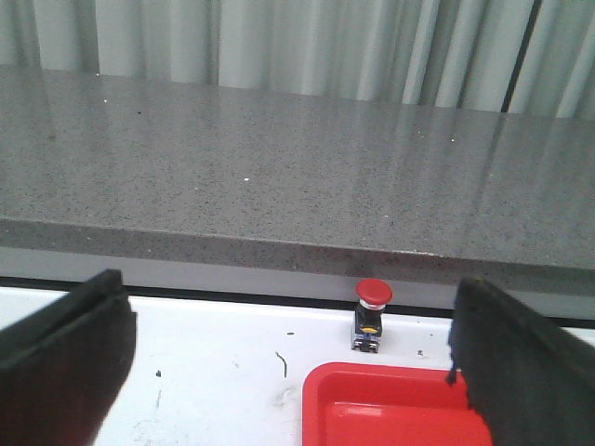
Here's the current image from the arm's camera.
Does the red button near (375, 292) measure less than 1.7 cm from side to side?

No.

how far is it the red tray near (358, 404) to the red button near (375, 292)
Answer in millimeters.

111 mm.

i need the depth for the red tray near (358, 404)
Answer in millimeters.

444 mm.

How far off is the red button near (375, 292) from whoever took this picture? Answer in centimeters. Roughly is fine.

48 cm.

